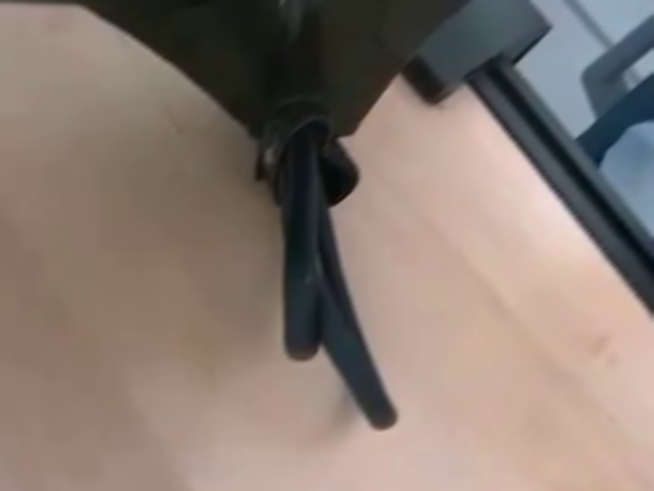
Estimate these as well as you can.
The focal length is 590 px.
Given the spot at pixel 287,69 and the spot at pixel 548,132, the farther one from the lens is the spot at pixel 548,132.
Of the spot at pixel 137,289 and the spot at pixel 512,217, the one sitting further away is the spot at pixel 512,217.
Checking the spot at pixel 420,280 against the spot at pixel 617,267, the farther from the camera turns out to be the spot at pixel 617,267.
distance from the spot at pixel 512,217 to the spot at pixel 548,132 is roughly 3.2cm
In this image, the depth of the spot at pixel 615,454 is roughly 11.5cm.
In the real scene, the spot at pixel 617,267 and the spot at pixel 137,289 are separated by 11.0cm, point to point.
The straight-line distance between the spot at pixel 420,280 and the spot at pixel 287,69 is 4.7cm.
